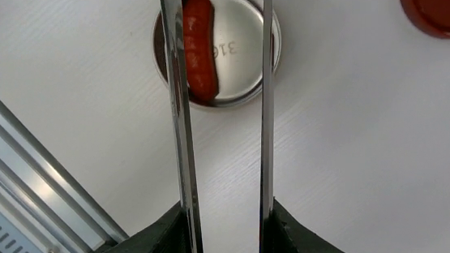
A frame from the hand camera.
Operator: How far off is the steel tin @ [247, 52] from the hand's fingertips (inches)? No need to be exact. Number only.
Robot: 8
